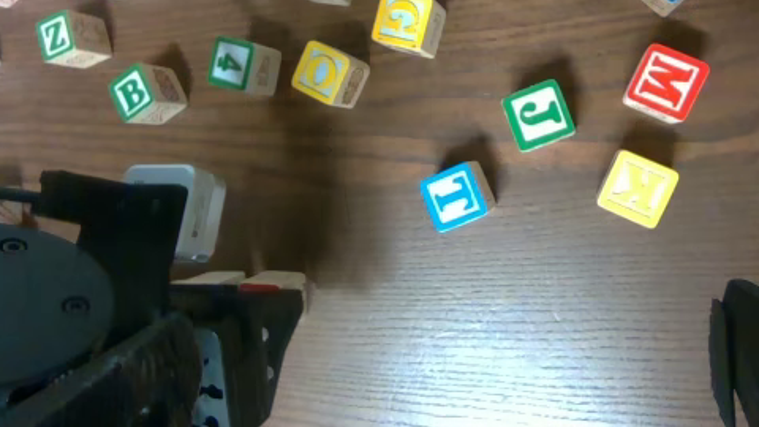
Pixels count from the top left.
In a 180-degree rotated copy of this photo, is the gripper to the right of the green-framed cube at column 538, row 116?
yes
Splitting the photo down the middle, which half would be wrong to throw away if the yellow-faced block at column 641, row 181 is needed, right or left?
right
